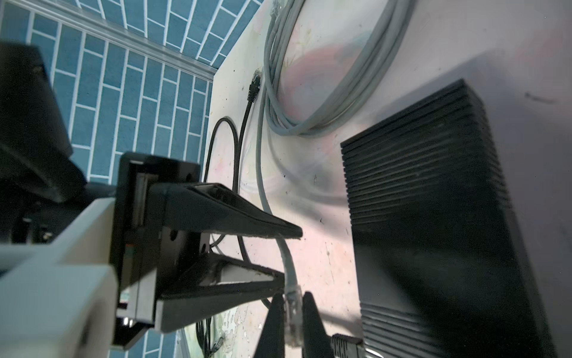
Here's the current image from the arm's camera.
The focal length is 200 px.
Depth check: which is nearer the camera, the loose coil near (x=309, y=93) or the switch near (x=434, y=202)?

Looks like the switch.

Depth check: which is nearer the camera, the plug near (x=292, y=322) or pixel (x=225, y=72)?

Looks like the plug near (x=292, y=322).

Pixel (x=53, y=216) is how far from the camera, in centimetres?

Looks like 9.7 centimetres.

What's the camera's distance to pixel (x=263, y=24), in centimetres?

33.1 centimetres or so.

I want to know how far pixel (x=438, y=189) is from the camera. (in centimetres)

About 8.6 centimetres.

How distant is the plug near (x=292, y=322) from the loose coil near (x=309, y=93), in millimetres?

Roughly 193 millimetres.

